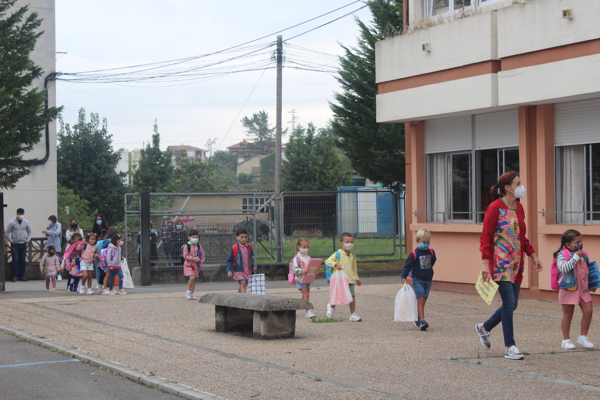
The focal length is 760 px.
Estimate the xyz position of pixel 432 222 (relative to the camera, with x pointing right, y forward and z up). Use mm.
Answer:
(2834, 16219, -482)

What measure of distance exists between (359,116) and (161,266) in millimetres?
8935

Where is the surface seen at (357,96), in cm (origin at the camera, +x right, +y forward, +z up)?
(192, 2514, 343)

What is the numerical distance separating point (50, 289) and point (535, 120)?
462 inches

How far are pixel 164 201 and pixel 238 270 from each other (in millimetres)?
6953

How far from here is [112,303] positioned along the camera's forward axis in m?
14.4

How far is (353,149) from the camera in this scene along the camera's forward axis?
82.4 feet

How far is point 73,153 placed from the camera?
52656 millimetres

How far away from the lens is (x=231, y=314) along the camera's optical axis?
10.6m

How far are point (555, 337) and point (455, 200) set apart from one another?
648 cm

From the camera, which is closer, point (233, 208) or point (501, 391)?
point (501, 391)

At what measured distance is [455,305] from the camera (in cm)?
1336

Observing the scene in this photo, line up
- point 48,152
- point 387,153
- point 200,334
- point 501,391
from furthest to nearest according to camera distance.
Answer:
1. point 48,152
2. point 387,153
3. point 200,334
4. point 501,391

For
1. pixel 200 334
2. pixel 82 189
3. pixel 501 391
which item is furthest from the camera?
pixel 82 189

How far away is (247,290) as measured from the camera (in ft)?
46.1

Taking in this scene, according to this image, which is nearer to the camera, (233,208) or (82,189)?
(233,208)

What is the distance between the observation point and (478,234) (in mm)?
14594

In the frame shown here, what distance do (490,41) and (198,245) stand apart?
710cm

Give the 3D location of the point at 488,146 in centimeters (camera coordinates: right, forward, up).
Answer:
(369, 1479, 105)

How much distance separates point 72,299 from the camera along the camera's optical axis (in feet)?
49.8

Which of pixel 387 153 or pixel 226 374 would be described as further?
pixel 387 153

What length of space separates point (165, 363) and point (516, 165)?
28.7 ft

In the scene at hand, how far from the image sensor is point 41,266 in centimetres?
1966
